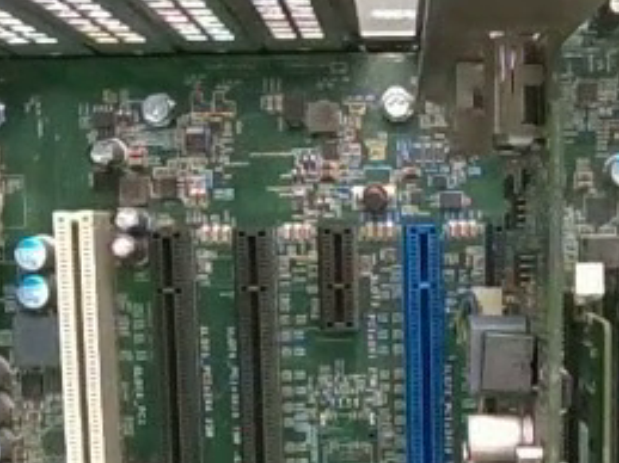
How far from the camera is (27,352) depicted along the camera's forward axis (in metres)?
0.238

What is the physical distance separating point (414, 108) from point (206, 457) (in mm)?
101

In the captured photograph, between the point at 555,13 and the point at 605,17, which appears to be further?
the point at 605,17

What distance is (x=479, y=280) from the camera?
0.230 m

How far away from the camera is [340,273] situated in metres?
0.228

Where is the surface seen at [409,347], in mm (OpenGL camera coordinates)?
(25, -29, -229)

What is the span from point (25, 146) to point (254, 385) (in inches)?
3.19

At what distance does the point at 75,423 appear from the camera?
229 mm

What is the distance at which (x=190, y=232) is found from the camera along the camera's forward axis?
0.778 ft

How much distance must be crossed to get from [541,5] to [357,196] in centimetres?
12.2

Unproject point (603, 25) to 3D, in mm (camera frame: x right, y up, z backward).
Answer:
(71, 50, -227)

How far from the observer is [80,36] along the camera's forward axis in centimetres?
22.2

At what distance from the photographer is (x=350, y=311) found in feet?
0.744

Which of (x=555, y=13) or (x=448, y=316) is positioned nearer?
(x=555, y=13)

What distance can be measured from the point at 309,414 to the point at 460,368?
0.130 ft

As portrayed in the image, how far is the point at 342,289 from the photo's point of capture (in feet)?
0.743

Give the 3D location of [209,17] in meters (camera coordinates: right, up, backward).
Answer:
(-0.020, 0.044, -0.204)

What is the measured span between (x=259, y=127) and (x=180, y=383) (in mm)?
66

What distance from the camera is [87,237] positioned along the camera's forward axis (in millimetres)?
229

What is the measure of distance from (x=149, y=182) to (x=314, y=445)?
0.077m
